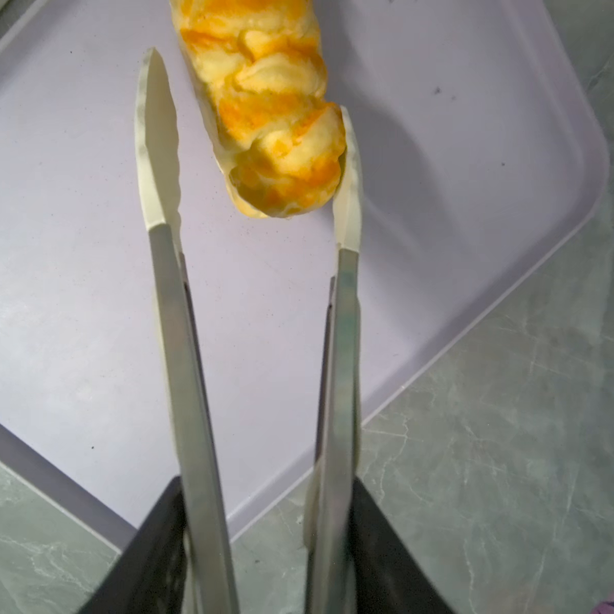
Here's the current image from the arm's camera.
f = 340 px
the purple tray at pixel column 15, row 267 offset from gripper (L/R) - Left 13.1 centimetres
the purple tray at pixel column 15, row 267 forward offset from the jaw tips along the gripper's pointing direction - 11.2 centimetres
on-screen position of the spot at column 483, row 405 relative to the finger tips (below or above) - Above
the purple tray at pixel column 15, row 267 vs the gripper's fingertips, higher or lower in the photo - Higher
